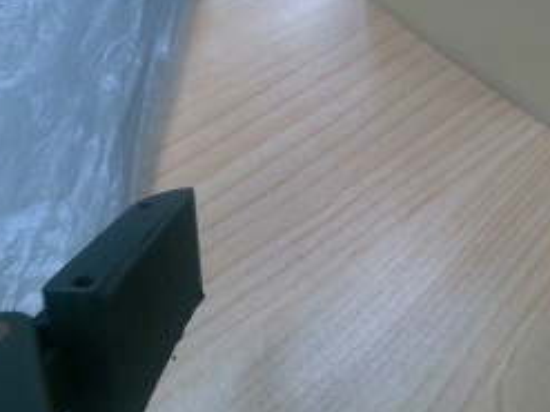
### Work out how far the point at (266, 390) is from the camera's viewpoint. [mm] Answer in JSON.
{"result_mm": 125}

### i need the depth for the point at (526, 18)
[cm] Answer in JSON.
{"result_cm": 13.6}

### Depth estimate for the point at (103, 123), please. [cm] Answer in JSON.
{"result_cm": 16.9}

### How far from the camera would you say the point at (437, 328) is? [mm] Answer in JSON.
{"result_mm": 124}

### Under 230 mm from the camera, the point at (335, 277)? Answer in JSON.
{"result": true}

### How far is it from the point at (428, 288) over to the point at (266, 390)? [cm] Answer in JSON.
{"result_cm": 5.1}

